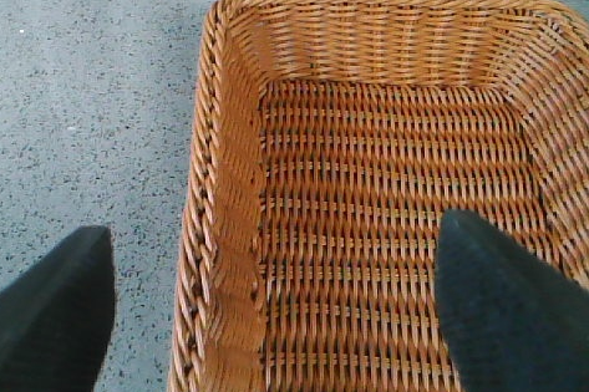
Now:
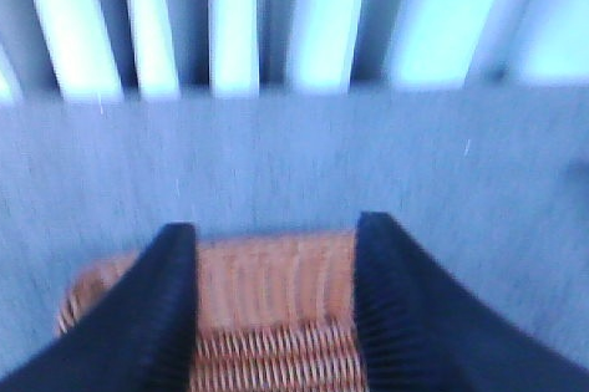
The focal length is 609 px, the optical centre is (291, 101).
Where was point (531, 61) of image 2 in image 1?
out of view
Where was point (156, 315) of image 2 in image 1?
on the gripper
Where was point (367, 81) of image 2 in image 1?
out of view
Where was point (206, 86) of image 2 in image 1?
out of view
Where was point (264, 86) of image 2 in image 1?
out of view
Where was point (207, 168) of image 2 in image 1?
out of view
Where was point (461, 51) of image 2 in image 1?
out of view
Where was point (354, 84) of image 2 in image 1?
out of view
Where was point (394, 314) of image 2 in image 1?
on the gripper
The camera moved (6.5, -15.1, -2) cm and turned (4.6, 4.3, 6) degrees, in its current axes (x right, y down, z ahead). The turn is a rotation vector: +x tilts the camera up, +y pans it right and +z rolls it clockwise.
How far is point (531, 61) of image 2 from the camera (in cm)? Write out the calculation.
Same point in image 1: out of view, so can't triangulate
Depth by eye: about 64.5 cm
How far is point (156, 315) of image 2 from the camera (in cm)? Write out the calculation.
Same point in image 1: it moves with the camera, so can't triangulate
Depth by eye: about 7.0 cm
